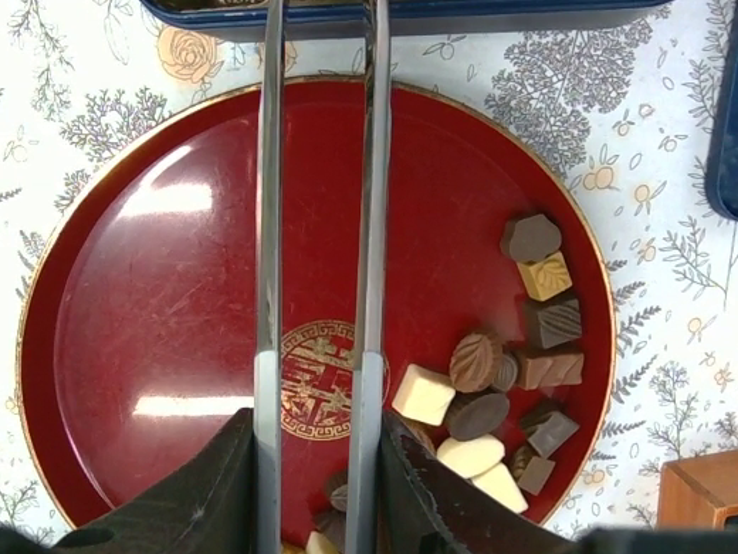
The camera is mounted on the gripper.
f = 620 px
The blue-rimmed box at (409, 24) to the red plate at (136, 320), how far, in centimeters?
Just about 18.6cm.
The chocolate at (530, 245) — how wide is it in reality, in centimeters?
2.9cm or so.
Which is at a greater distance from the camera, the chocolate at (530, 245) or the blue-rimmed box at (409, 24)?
The chocolate is deeper.
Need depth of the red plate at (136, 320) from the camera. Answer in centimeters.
Roughly 30.9cm from the viewpoint.
